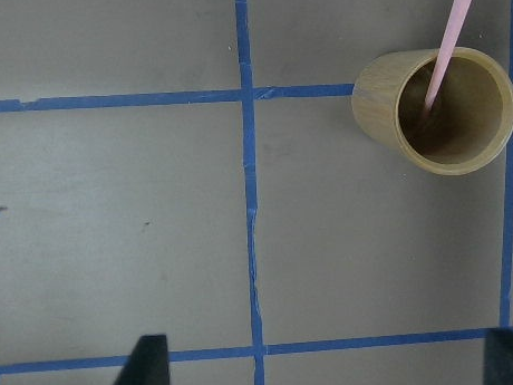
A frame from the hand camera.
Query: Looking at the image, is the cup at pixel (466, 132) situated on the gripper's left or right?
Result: Right!
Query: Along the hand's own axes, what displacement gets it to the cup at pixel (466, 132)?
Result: 12.3 cm to the right, 4.9 cm up, 23.3 cm forward
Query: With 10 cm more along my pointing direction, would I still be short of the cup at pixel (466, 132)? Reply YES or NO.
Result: YES
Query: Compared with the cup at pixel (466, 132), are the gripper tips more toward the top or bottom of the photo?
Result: Bottom
